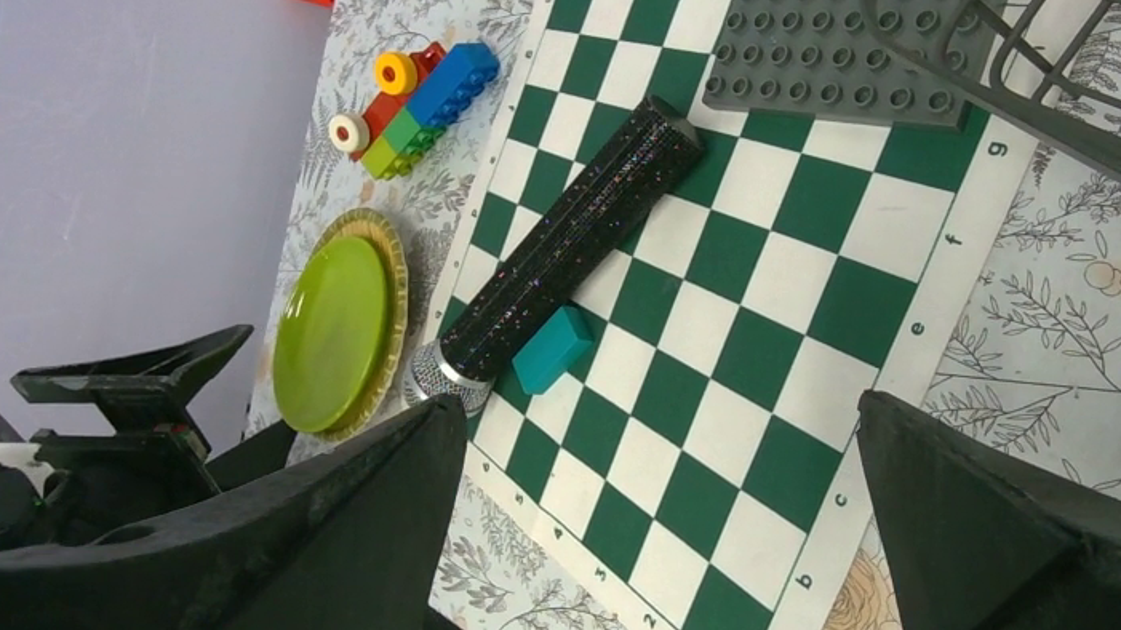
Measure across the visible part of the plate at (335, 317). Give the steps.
True size ≈ 15.3 cm
Edge pixels: (308, 433), (353, 236)
Size in the image = √((353 − 308)² + (433 − 236)²) = 202 px
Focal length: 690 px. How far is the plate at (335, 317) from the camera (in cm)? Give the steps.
Distance = focal length × true size ÷ size in the image = 690 × 15.3 ÷ 202 = 52.3 cm
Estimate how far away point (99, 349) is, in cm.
64.8
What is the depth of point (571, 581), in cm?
36.6
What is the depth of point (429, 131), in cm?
49.4
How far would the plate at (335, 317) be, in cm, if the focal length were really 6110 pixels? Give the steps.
Distance = focal length × true size ÷ size in the image = 6110 × 15.3 ÷ 202 = 462.8 cm
